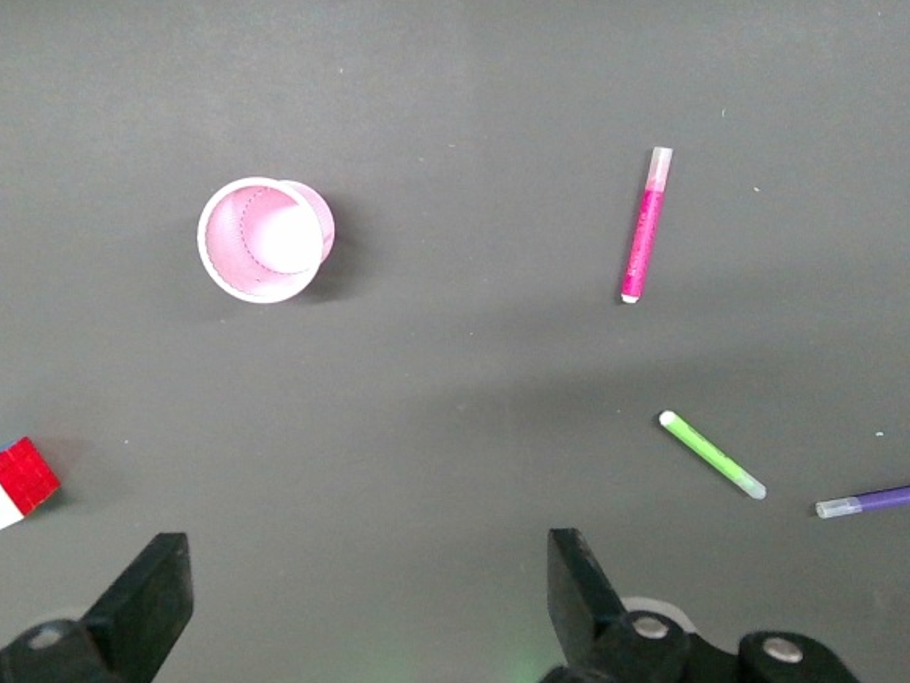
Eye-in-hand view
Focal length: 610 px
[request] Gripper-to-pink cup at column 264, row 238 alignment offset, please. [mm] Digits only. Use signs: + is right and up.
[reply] -117, 117
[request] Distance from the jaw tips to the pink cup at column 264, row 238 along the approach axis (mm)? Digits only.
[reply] 378
